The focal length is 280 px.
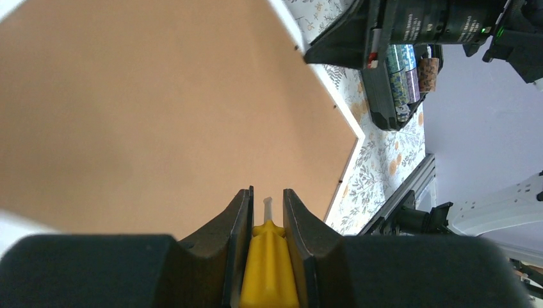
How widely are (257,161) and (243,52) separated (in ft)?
0.41

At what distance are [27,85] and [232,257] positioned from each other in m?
0.18

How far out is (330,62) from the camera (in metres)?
0.37

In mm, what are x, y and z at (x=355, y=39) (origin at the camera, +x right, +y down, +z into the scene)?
(102, -146, 341)

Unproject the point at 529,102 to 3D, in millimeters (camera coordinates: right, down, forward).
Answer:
(638, -136, 678)

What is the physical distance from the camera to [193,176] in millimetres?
273

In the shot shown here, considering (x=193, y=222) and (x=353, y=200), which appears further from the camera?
(x=353, y=200)

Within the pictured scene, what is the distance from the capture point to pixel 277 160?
14.21 inches

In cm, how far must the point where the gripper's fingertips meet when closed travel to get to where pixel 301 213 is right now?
4.7

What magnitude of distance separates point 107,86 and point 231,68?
12.7 centimetres

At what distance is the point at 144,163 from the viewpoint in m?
0.24

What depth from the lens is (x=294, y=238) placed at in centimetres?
8.8

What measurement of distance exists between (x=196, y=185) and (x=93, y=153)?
9.8 cm

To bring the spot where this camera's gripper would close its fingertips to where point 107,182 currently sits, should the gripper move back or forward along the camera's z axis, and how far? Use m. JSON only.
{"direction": "forward", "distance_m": 0.065}

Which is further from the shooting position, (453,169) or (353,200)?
(453,169)

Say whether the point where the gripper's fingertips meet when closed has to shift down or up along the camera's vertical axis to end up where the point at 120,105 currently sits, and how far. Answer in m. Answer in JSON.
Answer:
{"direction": "up", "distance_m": 0.060}

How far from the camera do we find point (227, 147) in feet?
0.99

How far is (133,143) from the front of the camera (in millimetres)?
229

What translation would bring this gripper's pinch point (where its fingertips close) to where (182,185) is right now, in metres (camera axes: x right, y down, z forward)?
(-0.085, 0.009, 0.116)

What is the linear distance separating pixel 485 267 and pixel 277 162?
33.0 centimetres

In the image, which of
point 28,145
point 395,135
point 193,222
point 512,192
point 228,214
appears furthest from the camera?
point 395,135

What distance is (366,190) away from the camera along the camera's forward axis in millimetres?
577

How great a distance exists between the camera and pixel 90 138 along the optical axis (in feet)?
0.66

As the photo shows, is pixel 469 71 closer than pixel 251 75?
No

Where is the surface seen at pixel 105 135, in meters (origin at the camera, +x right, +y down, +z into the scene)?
(-0.129, -0.017, 0.210)

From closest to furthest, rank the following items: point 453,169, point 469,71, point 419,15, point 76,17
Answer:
point 76,17
point 419,15
point 469,71
point 453,169

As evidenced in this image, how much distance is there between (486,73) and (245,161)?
738 mm
